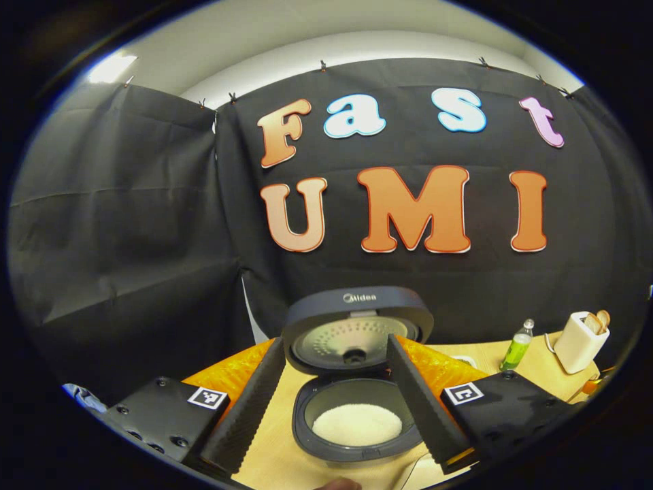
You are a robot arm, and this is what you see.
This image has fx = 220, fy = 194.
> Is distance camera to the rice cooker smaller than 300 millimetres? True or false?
False
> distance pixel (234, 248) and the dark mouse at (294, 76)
No dark mouse in this image
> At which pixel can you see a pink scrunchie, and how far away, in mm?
Not in the image
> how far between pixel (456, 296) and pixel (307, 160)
783 millimetres
